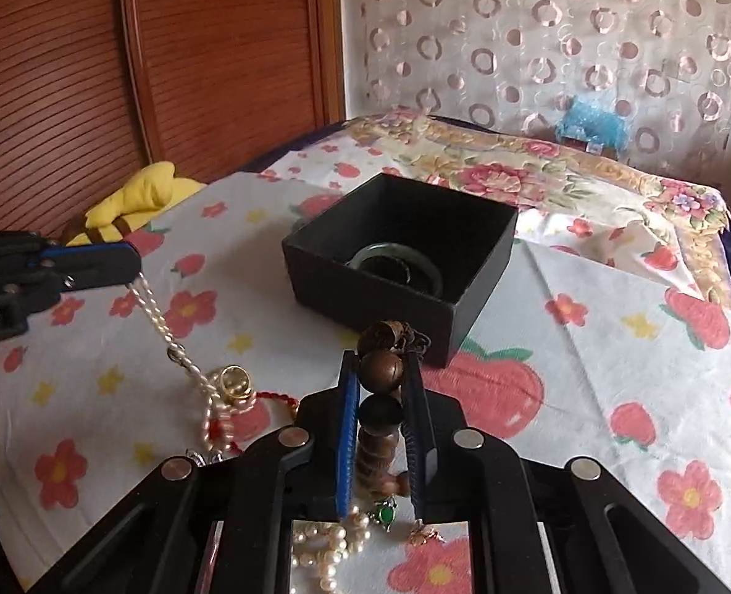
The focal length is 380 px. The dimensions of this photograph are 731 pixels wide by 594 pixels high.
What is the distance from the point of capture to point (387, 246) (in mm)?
300

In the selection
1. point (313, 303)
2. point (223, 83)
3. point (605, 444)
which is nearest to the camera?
point (605, 444)

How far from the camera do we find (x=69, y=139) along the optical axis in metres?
0.616

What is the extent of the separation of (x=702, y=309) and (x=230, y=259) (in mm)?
442

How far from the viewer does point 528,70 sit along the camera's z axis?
1.581m

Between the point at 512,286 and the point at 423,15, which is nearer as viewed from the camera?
the point at 512,286

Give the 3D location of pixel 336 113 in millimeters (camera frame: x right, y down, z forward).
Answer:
(-196, -1165, 2223)

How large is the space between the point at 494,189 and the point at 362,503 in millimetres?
988

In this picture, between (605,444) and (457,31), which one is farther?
(457,31)

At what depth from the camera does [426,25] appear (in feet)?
5.511

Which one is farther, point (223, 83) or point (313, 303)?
point (223, 83)

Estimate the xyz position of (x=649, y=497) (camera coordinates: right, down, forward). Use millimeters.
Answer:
(157, 118, 147)

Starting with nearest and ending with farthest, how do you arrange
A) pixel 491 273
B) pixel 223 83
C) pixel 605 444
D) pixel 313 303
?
pixel 605 444 < pixel 491 273 < pixel 313 303 < pixel 223 83

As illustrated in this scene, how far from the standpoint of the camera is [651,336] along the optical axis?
0.761ft

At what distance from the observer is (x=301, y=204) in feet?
1.336

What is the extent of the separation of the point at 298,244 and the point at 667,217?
1.139 meters

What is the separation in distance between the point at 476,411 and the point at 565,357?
0.254 feet

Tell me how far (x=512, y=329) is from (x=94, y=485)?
30.3 cm

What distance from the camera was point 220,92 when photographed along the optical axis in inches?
35.98

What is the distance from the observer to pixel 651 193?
946 millimetres

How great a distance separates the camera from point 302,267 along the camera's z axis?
0.831 feet

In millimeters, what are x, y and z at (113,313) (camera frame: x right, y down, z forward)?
(-228, 19, 290)

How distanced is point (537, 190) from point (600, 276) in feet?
2.667
